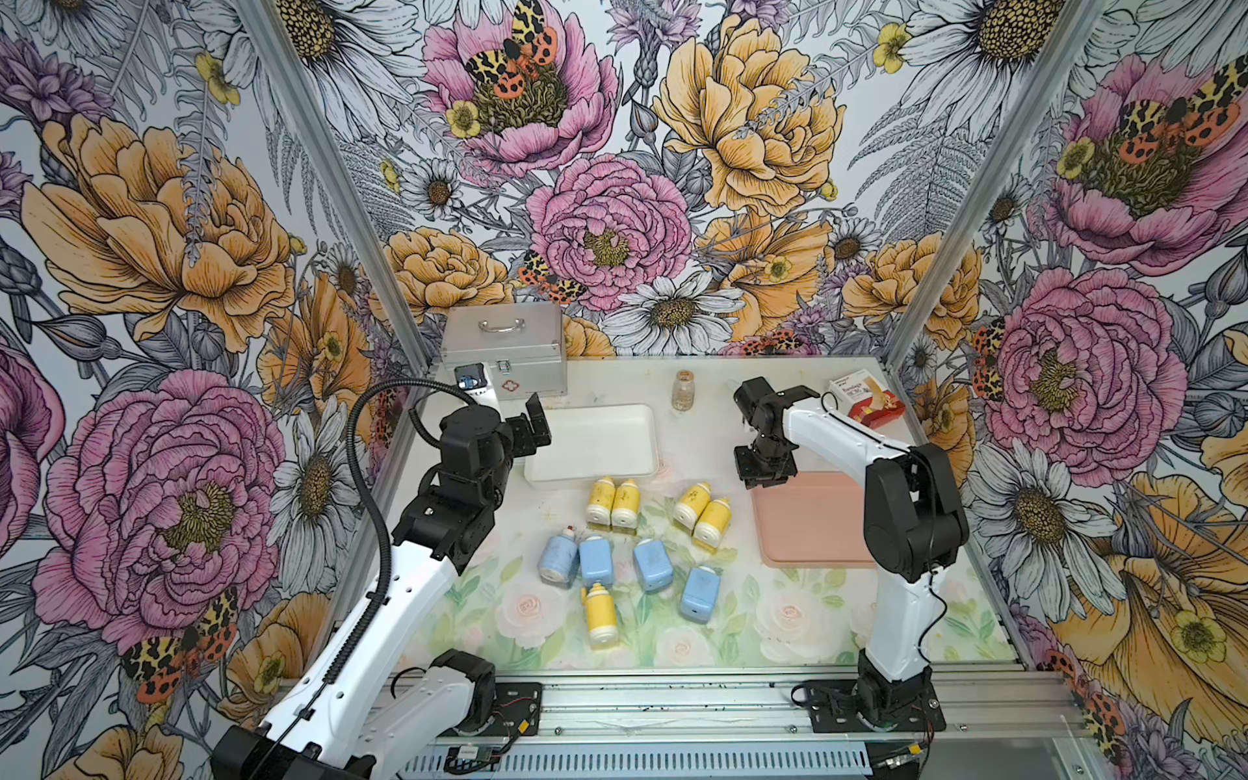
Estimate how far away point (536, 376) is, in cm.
111.7
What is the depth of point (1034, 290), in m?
0.837
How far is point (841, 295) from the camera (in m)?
1.138
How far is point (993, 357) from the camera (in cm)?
93.2
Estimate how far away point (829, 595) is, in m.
0.870
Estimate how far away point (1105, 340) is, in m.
0.708
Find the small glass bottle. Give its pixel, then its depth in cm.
(683, 390), 111.6 cm
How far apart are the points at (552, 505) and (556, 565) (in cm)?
17.9
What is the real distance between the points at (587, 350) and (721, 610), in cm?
69.8
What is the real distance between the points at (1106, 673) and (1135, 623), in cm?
10.1
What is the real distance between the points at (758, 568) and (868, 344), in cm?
67.9
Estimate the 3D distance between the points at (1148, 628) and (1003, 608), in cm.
26.1
